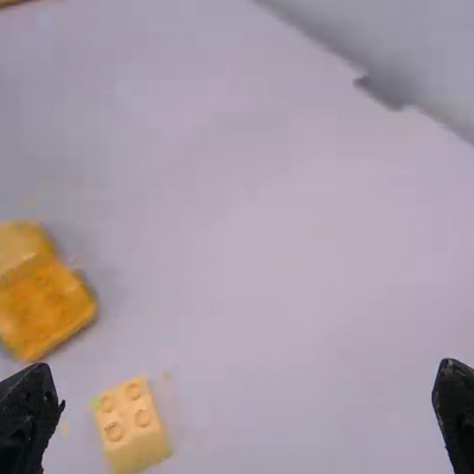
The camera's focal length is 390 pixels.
1. In which lateral direction, left or right, does the block located at column 135, row 443 sit relative to the gripper?
Left
2. If the end effector travels 32 millimetres straight along where it's pointed, does it stop short of the block located at column 135, row 443?
Yes
